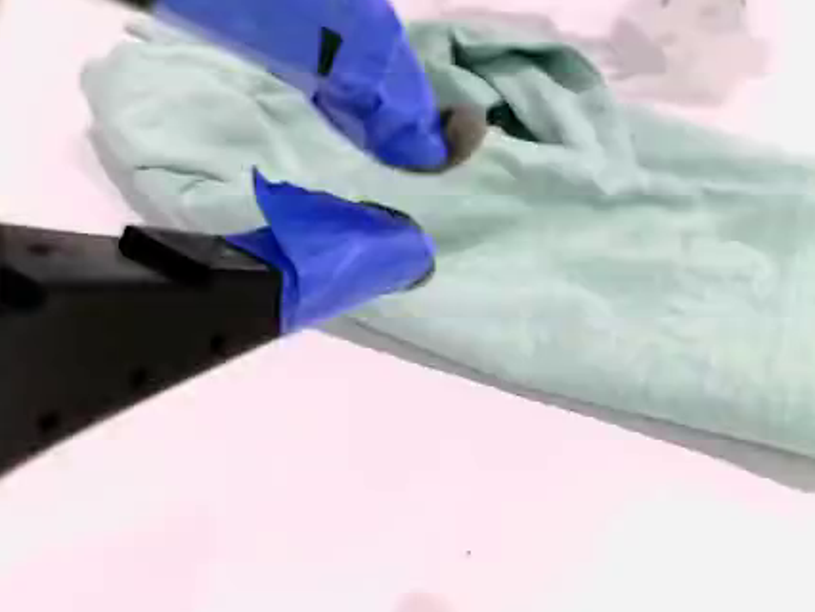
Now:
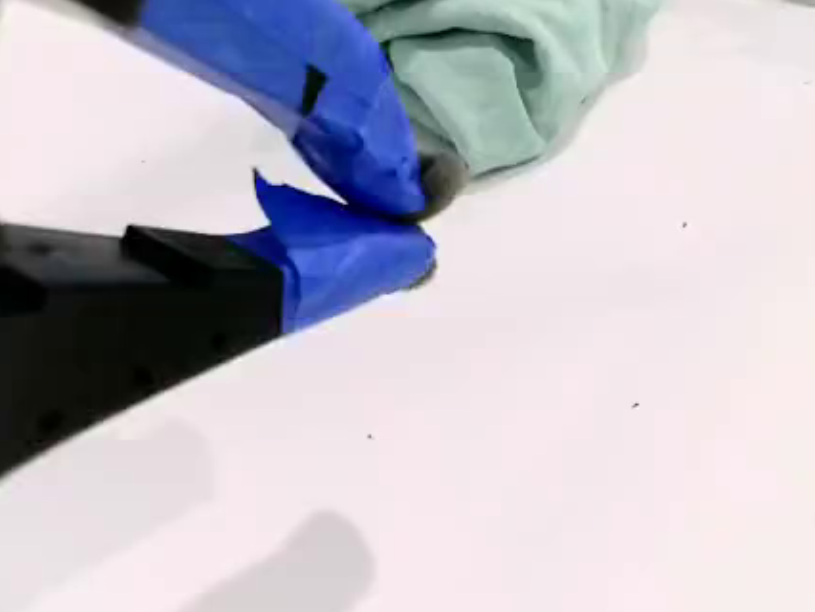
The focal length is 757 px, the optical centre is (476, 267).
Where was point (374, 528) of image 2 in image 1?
out of view
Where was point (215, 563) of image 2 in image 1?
out of view
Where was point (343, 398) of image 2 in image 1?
[231, 590]
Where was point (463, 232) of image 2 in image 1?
[335, 392]
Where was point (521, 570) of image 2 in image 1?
out of view
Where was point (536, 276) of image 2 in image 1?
[401, 432]
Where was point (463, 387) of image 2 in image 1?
[338, 562]
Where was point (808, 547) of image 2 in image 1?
out of view
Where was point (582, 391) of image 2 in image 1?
[442, 550]
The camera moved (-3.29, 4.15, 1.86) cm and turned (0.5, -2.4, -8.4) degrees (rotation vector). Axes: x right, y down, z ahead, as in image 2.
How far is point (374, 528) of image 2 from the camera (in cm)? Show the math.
Match in image 1: out of view, so can't triangulate
Depth by eye: about 13.8 cm
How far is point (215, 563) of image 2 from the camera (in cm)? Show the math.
Match in image 1: out of view, so can't triangulate
Depth by eye: about 13.4 cm
